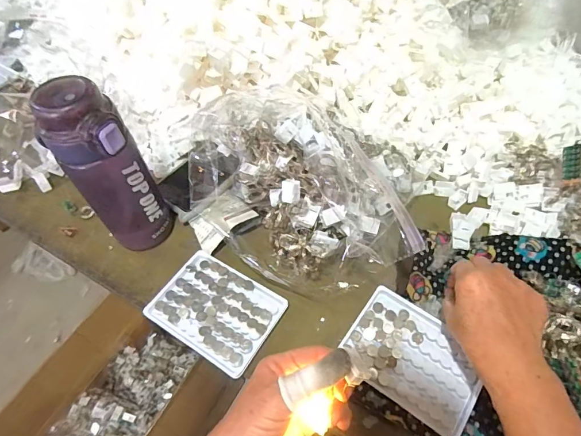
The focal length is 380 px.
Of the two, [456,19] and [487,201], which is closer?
[487,201]

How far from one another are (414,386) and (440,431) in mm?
42

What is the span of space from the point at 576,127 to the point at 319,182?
38.4 centimetres

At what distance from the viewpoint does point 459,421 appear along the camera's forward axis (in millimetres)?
338

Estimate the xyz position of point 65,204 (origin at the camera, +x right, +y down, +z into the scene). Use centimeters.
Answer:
(-28.9, -1.7, 50.9)

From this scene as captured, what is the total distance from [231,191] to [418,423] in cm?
33.7

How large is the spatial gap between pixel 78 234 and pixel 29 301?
0.929 meters

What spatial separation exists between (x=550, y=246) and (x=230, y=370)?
1.204 ft

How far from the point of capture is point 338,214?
428 mm

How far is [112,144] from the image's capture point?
348 mm

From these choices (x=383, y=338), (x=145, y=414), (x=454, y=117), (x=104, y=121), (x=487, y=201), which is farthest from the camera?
(x=145, y=414)

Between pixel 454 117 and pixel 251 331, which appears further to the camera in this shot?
pixel 454 117

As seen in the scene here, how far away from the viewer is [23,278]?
1.254 metres

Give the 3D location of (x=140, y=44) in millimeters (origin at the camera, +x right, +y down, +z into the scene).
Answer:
(-220, -256, 580)

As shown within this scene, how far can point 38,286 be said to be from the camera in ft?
4.106

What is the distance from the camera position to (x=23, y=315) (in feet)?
3.928

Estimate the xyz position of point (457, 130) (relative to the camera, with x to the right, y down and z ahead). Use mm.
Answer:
(236, -123, 533)

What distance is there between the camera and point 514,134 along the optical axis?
1.725ft

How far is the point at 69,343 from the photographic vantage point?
826 millimetres

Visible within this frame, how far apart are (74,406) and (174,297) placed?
607 mm

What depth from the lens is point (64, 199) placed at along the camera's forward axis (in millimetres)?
527

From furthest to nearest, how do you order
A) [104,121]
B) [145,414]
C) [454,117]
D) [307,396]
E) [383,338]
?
[145,414] → [454,117] → [383,338] → [104,121] → [307,396]

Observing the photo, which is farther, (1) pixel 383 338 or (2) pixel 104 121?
(1) pixel 383 338
